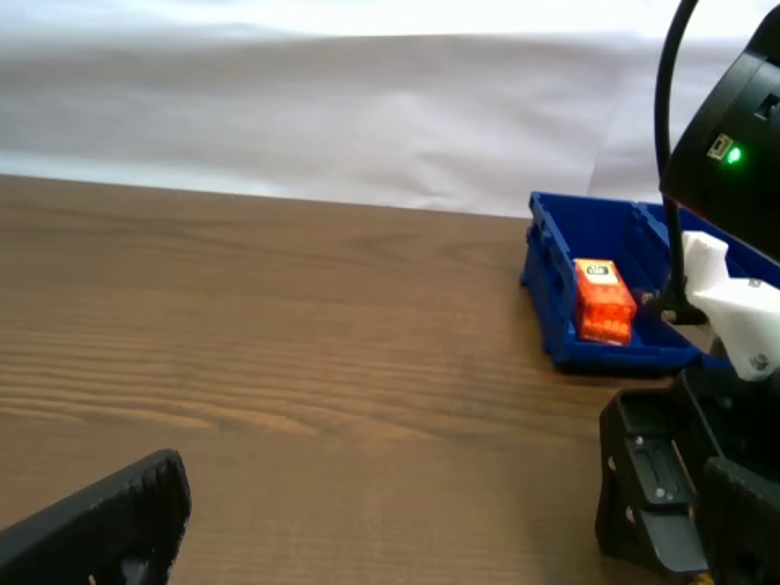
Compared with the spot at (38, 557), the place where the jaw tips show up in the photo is higher.
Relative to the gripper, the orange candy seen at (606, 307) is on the right.
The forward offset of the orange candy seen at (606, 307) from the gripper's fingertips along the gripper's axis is 29.2 cm.
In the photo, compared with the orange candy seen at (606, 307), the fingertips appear lower.
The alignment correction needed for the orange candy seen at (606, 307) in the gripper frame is 11.6 cm right and 11.5 cm down.
